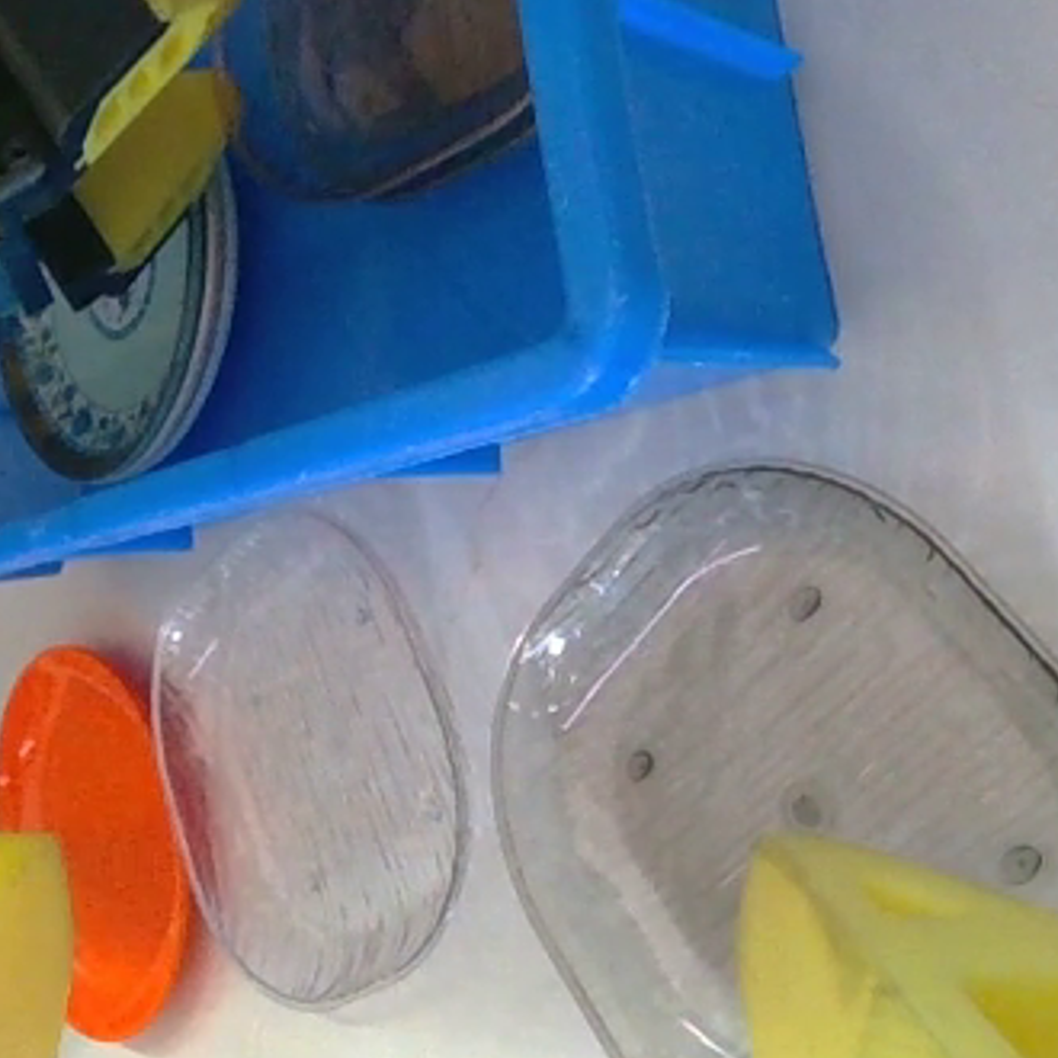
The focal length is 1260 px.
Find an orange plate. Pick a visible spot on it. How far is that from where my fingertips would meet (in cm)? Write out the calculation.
Where the fingertips would meet: at (406, 896), depth ≈ 9.4 cm
Orange plate: at (78, 767), depth ≈ 51.1 cm
Forward = object depth - fingertip depth = 51.1 - 9.4 = 41.7 cm
Right of the fingertips ≈ -12.7 cm
Down from the fingertips ≈ 9.7 cm
Straight-line distance = √(forward² + right² + down²) = √(41.7² + (-12.7)² + 9.7²) = 44.7 cm
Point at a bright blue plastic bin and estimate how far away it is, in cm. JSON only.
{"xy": [633, 261], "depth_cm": 19.9}
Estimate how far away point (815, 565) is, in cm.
27.5
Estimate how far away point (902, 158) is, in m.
0.261
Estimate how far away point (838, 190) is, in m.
0.272
